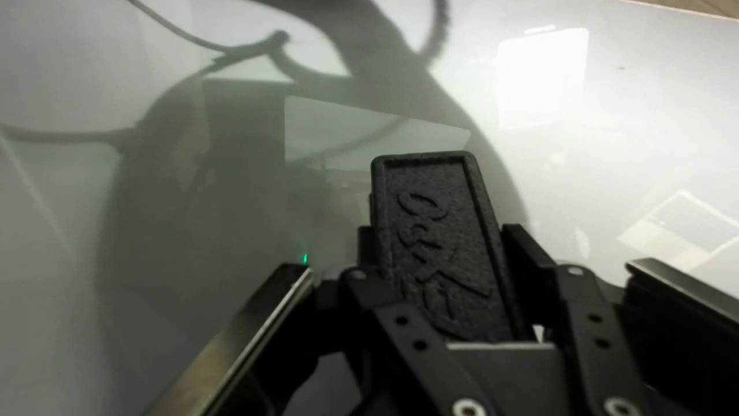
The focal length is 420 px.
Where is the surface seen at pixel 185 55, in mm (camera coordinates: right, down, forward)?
(-161, -135, 372)

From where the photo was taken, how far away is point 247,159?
0.971 feet

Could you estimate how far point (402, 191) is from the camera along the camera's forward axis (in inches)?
6.72

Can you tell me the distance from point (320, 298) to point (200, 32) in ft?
1.220

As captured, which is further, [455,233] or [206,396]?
[455,233]

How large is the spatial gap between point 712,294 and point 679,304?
0.039 feet

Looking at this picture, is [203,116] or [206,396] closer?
[206,396]

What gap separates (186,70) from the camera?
356 millimetres

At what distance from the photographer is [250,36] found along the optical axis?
1.340 feet

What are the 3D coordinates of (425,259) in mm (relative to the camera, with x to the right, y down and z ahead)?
(20, 18, 147)

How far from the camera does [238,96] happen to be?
342 mm

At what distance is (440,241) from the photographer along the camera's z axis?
0.506 ft

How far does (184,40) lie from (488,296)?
373 mm

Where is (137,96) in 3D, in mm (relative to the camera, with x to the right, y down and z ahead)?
(-177, -85, 324)

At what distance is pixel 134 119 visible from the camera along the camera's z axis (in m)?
0.308

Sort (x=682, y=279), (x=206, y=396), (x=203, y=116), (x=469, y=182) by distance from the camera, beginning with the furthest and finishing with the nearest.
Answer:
(x=203, y=116) → (x=469, y=182) → (x=682, y=279) → (x=206, y=396)

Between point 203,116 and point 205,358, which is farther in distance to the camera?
point 203,116

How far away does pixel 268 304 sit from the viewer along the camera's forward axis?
0.107 metres

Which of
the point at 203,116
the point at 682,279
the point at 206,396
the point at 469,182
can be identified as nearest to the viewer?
the point at 206,396

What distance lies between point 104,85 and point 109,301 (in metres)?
0.196

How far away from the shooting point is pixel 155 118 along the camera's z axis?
312mm

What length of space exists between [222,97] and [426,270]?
0.261 meters
